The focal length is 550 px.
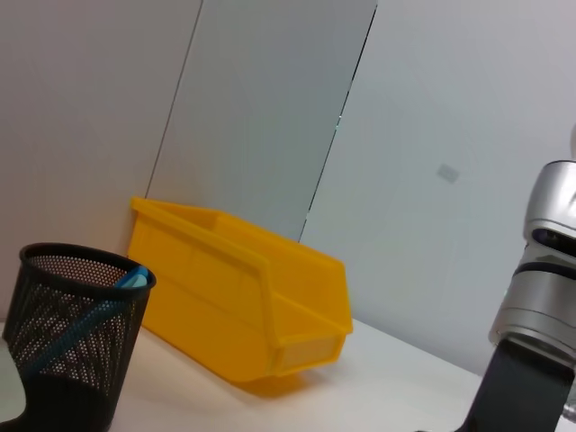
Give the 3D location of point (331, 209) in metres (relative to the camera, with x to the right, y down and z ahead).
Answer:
(0.082, -0.015, 0.902)

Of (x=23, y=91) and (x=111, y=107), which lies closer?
(x=23, y=91)

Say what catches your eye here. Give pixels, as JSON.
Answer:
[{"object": "black mesh pen holder", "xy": [67, 334]}]

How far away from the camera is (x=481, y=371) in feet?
2.63

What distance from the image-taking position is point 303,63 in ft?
2.45

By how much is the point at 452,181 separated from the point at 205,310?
48.2 cm

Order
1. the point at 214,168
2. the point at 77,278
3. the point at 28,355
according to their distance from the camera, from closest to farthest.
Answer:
the point at 28,355
the point at 77,278
the point at 214,168

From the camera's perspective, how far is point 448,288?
32.39 inches

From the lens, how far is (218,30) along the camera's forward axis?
22.87 inches

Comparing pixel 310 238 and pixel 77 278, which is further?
pixel 310 238

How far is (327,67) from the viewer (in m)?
0.81

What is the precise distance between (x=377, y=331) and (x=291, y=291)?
287 mm

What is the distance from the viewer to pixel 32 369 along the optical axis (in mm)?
319

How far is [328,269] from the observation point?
0.56 m

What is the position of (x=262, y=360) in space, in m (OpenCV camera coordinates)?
(-0.017, 0.118, 0.457)

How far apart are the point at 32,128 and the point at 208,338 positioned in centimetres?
23.0

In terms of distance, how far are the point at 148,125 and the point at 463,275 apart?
51.5 cm

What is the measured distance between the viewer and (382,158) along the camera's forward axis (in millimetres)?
869
